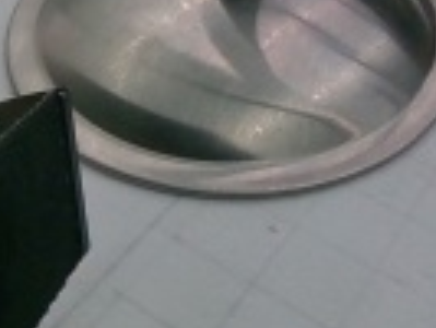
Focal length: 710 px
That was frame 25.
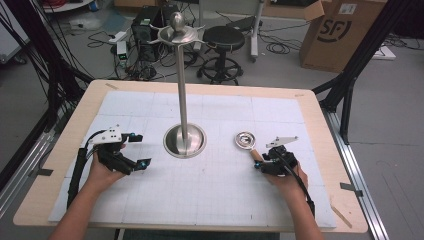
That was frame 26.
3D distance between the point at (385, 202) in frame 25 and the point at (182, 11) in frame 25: 9.6 cm
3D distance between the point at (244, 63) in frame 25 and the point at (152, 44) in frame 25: 3.0 cm
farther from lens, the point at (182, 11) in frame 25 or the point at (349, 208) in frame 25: the point at (182, 11) in frame 25
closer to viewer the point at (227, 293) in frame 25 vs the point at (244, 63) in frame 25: the point at (227, 293) in frame 25
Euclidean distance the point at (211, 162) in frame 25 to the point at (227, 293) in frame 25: 3.9 cm
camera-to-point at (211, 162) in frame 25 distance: 19.8 cm
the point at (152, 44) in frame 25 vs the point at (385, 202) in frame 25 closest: the point at (385, 202) in frame 25
